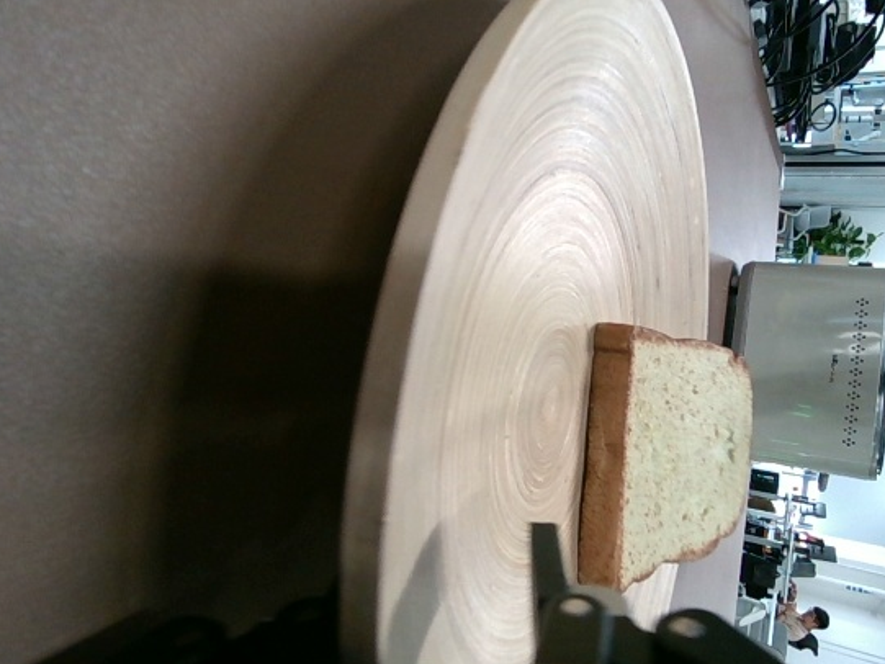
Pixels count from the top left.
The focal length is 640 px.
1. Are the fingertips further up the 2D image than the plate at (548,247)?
No.
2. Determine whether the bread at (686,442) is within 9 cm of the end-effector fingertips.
No.
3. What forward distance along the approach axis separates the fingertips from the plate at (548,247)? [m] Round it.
0.06 m.
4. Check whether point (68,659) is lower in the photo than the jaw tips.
Yes.
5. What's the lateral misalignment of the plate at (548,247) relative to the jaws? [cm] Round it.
3 cm to the right.
